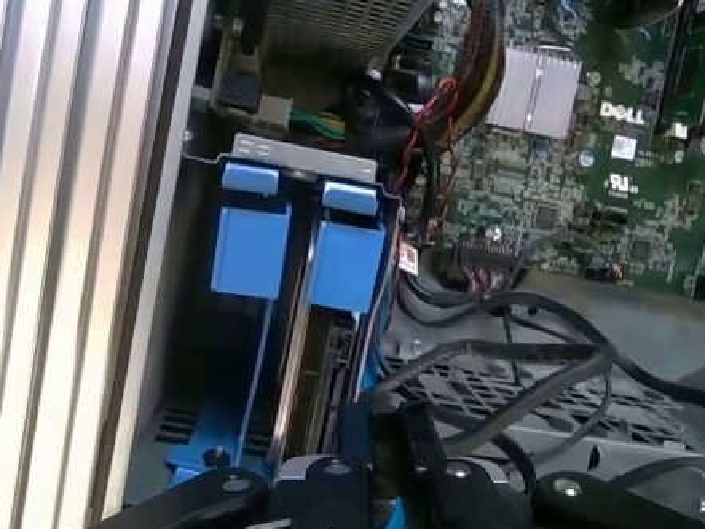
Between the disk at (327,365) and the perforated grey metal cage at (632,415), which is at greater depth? the perforated grey metal cage
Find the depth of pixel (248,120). 22.0 centimeters
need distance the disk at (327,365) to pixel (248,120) 9.0 centimeters
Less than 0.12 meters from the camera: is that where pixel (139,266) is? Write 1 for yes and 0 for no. 0
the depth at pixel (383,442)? 14.7 centimeters
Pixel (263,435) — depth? 23.3 centimeters
